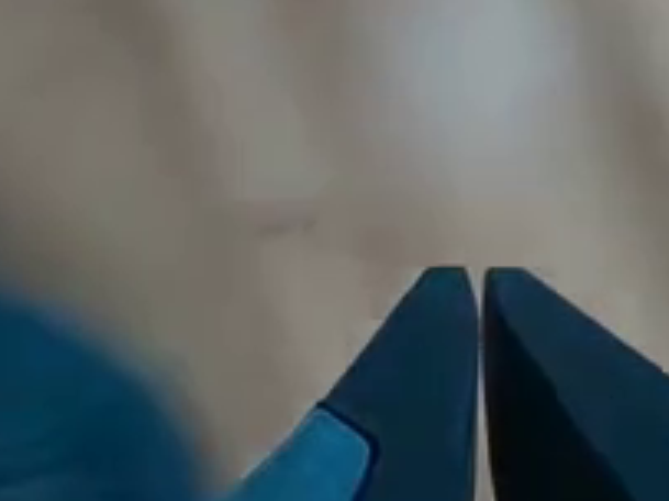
the point at <505, 11> depth estimate = 302 millimetres
farther one between the point at <232, 222> and the point at <515, 291> = the point at <232, 222>
the point at <581, 199>-the point at <426, 472> closer to camera = the point at <426, 472>
the point at <252, 314> depth (from camera) = 336 millimetres
distance camera to the point at <271, 166> = 328 millimetres
distance the point at <426, 472> to the point at <252, 314> = 271 millimetres
